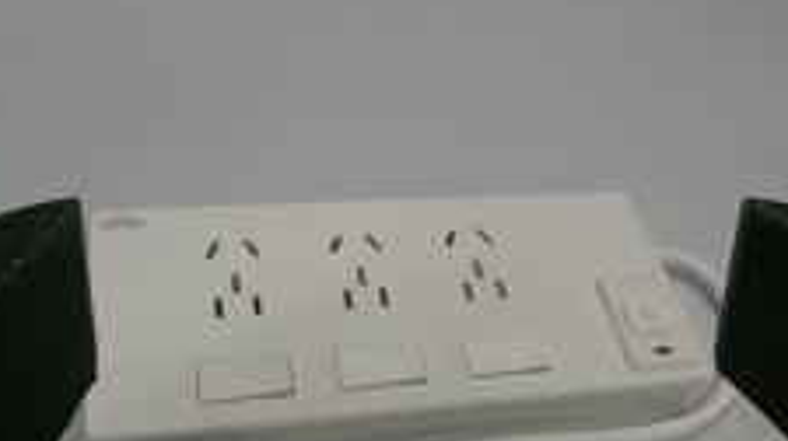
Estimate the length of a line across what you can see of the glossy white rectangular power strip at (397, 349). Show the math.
Real size: about 8.9 cm
Opposite edges: (391, 201), (402, 439)
Apparent size = sqrt((402 - 391)^2 + (439 - 201)^2) = 238 px
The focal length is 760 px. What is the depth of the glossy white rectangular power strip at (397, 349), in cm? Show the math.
Distance = focal length * real size / apparent size = 760 * 8.9 / 238 = 28.4 cm
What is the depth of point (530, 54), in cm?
39.8
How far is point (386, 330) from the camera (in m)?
0.258
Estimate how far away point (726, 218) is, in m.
0.350
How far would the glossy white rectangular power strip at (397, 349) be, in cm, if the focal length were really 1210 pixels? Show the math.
Distance = focal length * real size / apparent size = 1210 * 8.9 / 238 = 45.2 cm
